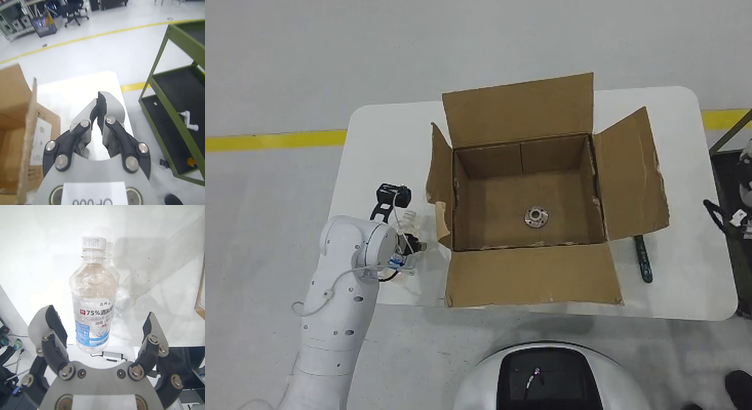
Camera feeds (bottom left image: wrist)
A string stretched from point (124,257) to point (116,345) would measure 20 cm.
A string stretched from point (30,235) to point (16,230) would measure 3 cm.
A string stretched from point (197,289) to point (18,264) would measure 32 cm.
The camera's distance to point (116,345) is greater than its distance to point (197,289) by 10 cm.
